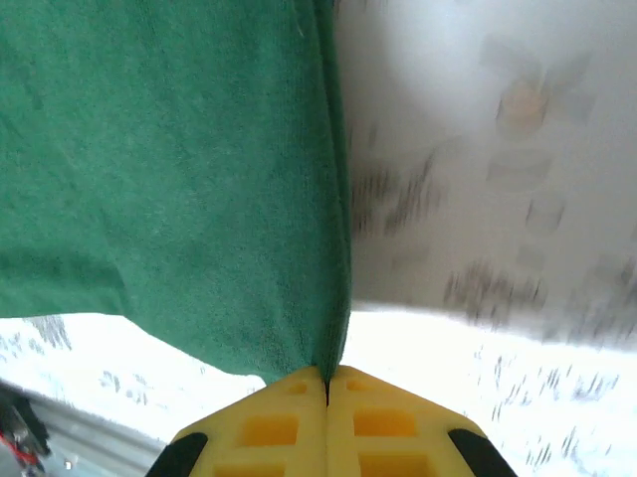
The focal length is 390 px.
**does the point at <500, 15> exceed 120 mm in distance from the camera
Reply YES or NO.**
NO

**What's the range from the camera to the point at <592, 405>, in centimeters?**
9.8 cm

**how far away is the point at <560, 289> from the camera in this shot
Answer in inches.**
3.5 in

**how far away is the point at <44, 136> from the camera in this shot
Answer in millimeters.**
149 mm

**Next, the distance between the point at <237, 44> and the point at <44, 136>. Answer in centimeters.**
10.2 cm

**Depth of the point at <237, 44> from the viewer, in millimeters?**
95 mm

